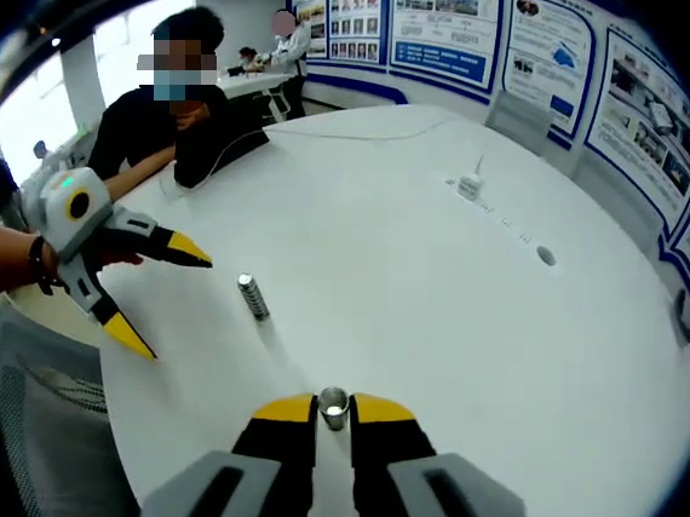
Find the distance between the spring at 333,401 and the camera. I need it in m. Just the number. 0.117
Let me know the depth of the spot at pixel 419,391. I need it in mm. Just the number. 188
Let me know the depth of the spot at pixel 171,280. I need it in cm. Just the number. 25.8
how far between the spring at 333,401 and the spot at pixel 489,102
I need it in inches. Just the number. 90.2
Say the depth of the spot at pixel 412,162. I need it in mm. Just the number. 463
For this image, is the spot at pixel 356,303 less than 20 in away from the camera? yes
